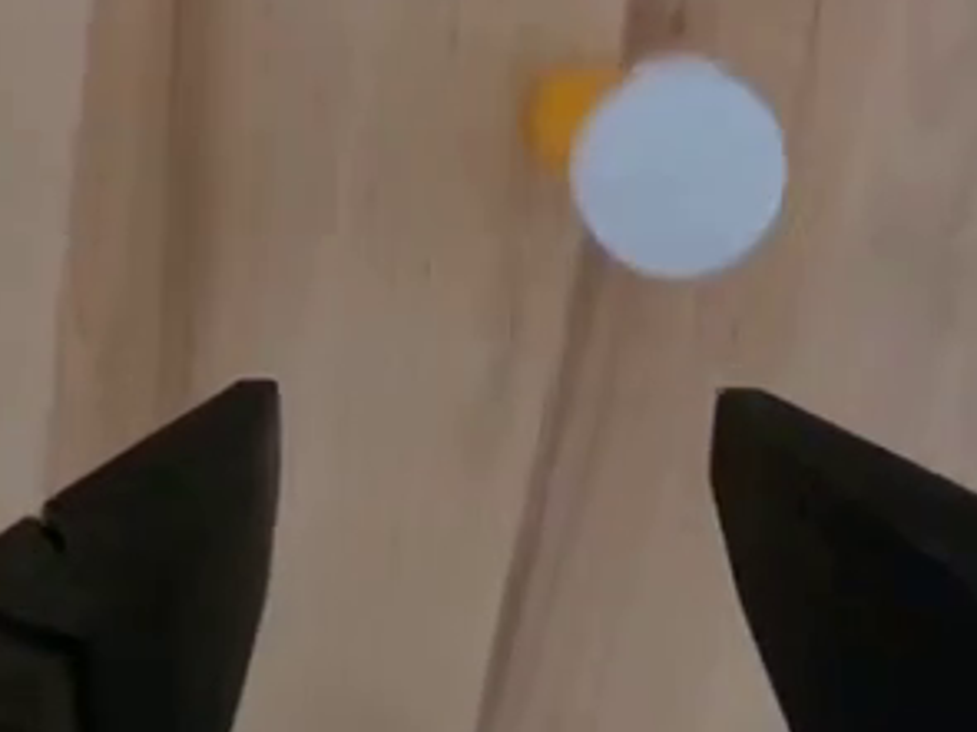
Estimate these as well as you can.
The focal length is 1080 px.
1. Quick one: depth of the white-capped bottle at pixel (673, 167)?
0.135 m.
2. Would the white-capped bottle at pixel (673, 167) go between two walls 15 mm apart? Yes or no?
No.
